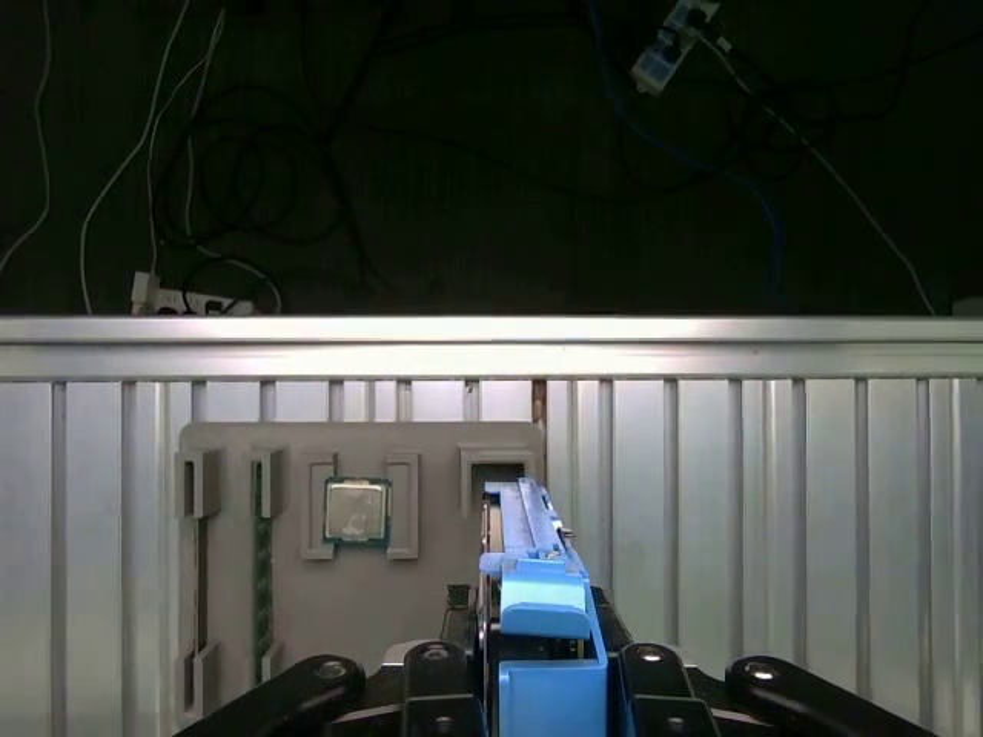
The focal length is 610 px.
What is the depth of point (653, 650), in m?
0.114
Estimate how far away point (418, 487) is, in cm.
34.2
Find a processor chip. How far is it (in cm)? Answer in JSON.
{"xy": [358, 513], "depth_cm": 33.5}
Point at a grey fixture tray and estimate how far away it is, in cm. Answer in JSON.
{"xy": [429, 591], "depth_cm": 34.8}
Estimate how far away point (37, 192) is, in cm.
117.1
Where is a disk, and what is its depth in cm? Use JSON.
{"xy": [533, 614], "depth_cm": 12.0}
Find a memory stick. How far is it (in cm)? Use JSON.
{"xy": [260, 568], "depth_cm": 32.9}
